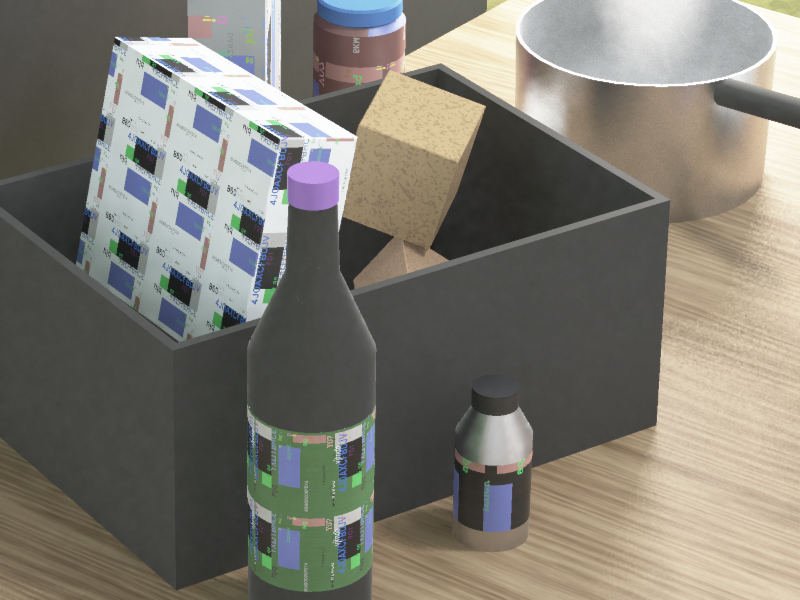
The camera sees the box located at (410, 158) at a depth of 2.29 m.
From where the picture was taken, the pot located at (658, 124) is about 2.58 m away.
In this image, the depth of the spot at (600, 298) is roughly 2.27 m.
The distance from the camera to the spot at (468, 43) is 2.92 m.
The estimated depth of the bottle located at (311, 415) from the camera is 2.03 m.
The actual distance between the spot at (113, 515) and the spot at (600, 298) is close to 0.35 m.
